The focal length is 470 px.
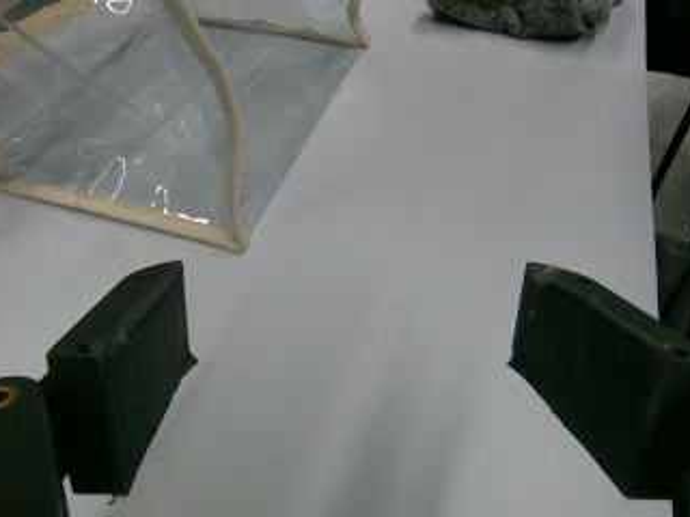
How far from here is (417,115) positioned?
34.3cm

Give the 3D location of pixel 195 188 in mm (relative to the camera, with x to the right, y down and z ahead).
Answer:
(-95, -44, 289)

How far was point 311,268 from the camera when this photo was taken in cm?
25.5

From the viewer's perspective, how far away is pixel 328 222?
27.5 centimetres

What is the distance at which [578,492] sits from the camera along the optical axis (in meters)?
0.191

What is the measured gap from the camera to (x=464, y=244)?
0.269 meters

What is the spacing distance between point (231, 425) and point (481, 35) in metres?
0.386

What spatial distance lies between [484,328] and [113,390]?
20.0 centimetres

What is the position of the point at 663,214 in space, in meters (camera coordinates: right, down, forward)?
(0.796, -0.111, 1.230)

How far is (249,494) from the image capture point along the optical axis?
18.2 cm

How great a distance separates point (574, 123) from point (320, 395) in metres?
0.268

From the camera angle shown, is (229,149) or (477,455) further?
(229,149)

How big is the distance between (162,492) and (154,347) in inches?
5.33

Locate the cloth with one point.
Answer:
(522, 14)

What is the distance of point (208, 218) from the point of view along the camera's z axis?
0.274 metres

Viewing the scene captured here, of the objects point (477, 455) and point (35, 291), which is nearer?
point (477, 455)

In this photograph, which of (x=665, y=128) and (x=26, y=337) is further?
(x=665, y=128)

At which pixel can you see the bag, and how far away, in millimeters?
(132, 130), 323 millimeters

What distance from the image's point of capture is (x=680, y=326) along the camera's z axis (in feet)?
1.198
